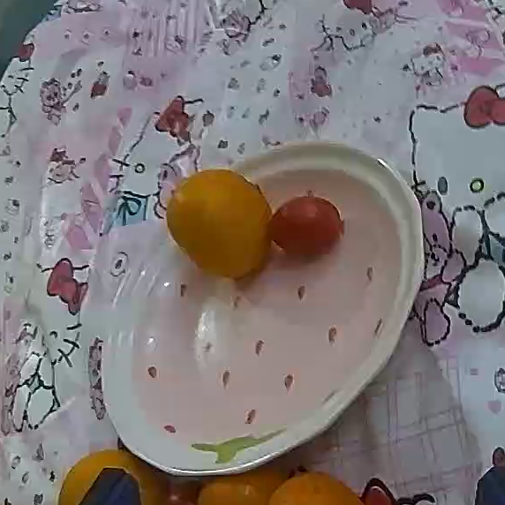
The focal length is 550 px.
Measured across, the cherry tomato at [307, 225] comes to 3.6 cm.
The plate at [219, 373] is at a depth of 29.6 cm.
The cherry tomato at [307, 225] lies at roughly 28.0 cm from the camera.
